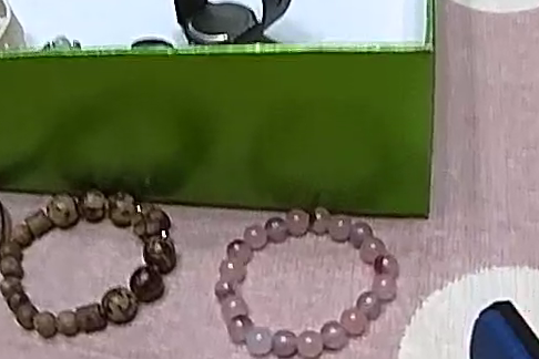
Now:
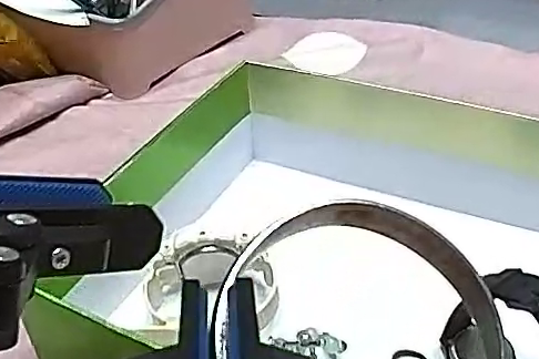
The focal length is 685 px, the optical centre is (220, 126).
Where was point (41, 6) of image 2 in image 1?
out of view
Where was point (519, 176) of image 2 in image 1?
out of view
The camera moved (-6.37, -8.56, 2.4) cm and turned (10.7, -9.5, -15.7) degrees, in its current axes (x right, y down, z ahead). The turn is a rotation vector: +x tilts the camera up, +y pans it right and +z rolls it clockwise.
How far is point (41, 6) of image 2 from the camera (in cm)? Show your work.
In image 1: out of view, so can't triangulate
Depth by eye ~ 49.4 cm
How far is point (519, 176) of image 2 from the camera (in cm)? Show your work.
In image 1: out of view, so can't triangulate
Depth by eye ~ 34.3 cm
